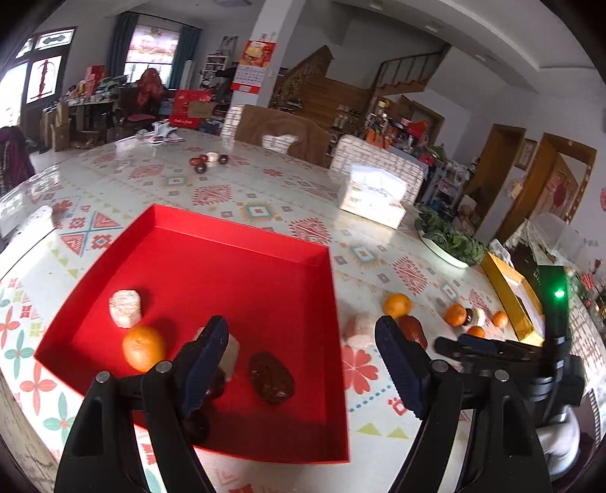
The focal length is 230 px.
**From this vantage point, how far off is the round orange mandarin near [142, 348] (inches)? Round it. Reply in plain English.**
The round orange mandarin near [142, 348] has a depth from the camera of 5 inches.

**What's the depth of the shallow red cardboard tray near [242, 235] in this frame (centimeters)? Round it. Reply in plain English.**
In this image, the depth of the shallow red cardboard tray near [242, 235] is roughly 28 centimeters.

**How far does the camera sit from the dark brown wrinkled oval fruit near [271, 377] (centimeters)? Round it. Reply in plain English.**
Along the camera's viewing axis, the dark brown wrinkled oval fruit near [271, 377] is 15 centimeters out.

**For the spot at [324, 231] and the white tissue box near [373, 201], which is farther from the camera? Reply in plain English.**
Of the spot at [324, 231] and the white tissue box near [373, 201], the one with the larger depth is the white tissue box near [373, 201].

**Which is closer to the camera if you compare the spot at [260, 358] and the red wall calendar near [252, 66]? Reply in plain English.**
Of the spot at [260, 358] and the red wall calendar near [252, 66], the shallower in depth is the spot at [260, 358].

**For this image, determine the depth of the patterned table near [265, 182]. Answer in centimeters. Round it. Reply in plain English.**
From the lens, the patterned table near [265, 182] is about 49 centimeters away.

